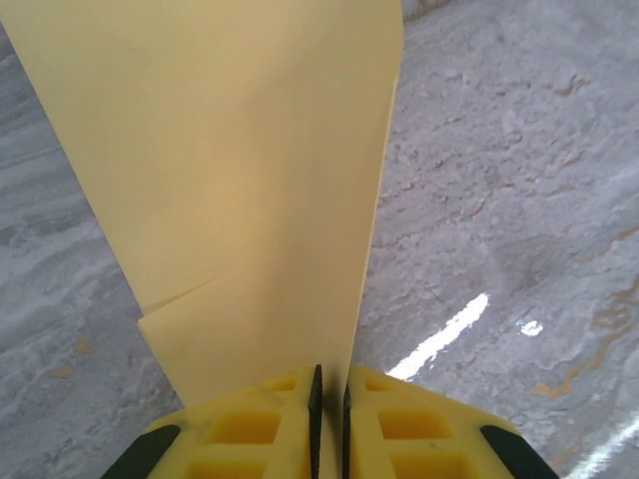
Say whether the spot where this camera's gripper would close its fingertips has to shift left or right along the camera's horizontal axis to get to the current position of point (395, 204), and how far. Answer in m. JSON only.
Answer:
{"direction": "right", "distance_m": 0.018}

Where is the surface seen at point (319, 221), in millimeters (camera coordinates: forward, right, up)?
(103, -1, 5)

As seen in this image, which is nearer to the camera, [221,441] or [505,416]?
[221,441]

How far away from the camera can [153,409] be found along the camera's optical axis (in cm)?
9.6

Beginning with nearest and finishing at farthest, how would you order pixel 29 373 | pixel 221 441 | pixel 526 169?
pixel 221 441 < pixel 29 373 < pixel 526 169

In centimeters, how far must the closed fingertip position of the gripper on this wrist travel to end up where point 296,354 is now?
1.3

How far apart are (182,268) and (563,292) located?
10.7cm

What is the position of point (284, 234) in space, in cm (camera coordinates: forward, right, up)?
(10.1, -1.0, 0.2)

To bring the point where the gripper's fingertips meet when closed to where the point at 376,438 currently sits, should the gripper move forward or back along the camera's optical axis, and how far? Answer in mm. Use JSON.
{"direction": "back", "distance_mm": 34}

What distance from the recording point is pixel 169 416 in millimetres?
66

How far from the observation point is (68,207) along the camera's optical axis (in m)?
0.095

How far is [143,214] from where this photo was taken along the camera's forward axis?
9.6 centimetres

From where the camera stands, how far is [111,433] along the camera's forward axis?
9.4 cm

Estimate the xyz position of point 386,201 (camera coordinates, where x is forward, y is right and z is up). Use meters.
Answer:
(0.107, 0.017, 0.011)

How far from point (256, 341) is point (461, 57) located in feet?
0.319

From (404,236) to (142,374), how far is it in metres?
0.076

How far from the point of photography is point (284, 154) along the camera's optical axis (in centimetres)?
10.2

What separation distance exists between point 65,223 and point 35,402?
43 millimetres

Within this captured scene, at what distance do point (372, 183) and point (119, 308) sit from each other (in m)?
0.072

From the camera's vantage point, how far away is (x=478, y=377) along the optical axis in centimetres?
10.8

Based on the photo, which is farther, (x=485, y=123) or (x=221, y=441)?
(x=485, y=123)

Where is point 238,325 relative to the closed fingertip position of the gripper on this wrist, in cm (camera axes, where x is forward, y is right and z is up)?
(0.6, -2.3, 1.3)

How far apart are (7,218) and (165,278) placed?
1.56 inches

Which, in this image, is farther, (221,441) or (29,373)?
(29,373)

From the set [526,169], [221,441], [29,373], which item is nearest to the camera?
[221,441]

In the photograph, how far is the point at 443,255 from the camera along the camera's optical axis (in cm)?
10.8

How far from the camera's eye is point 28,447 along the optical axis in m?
0.091
